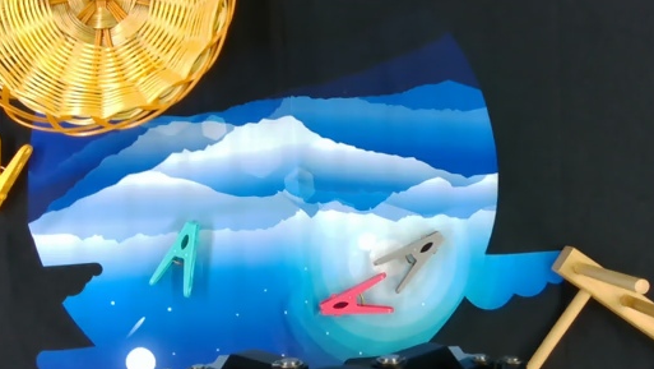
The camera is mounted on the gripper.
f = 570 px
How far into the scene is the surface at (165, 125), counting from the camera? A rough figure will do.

It's about 45 cm away.

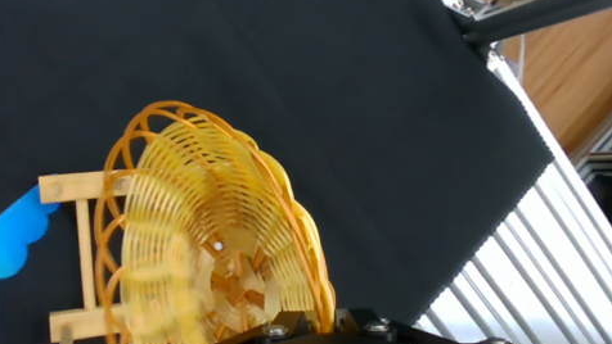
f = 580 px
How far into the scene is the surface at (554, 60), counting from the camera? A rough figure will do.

It's about 199 cm away.

